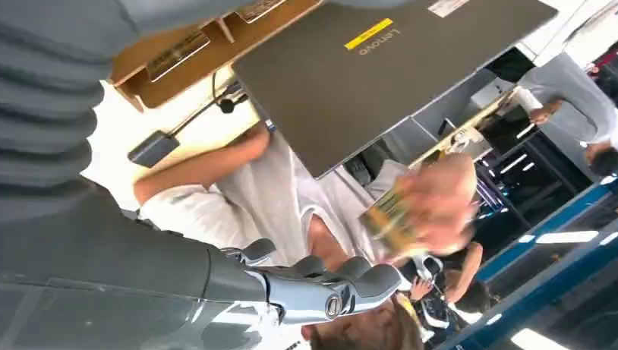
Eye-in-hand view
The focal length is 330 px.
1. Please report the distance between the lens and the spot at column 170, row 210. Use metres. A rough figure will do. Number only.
0.57
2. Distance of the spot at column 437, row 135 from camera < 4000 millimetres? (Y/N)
Y.
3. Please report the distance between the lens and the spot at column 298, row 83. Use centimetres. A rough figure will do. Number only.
43
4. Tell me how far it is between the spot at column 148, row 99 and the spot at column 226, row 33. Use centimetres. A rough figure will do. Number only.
9
